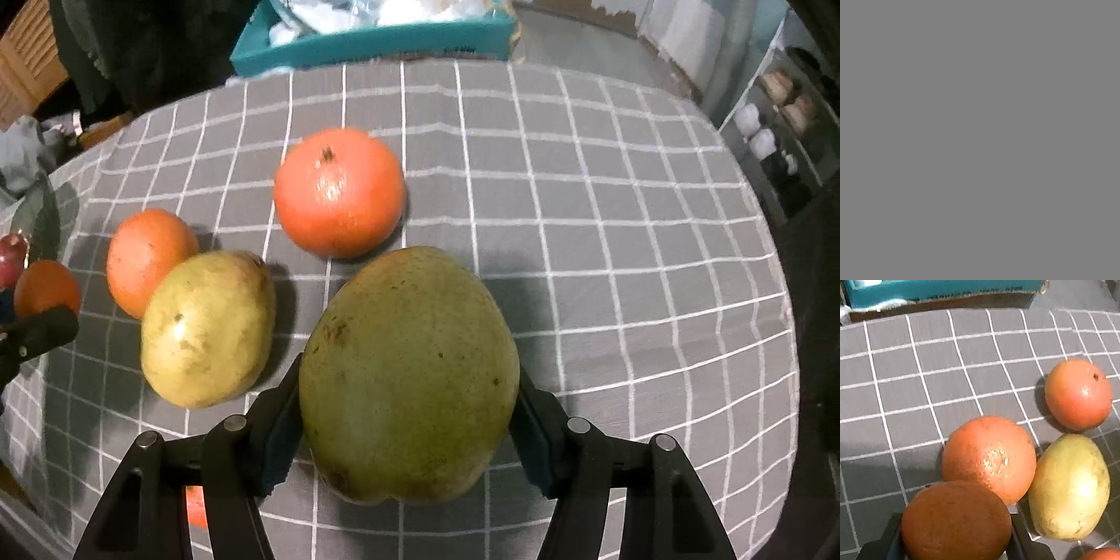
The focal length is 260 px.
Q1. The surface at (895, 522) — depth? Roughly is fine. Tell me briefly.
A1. Depth: 10 cm.

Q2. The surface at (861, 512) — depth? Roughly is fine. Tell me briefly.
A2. Depth: 15 cm.

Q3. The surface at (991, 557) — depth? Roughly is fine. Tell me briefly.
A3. Depth: 9 cm.

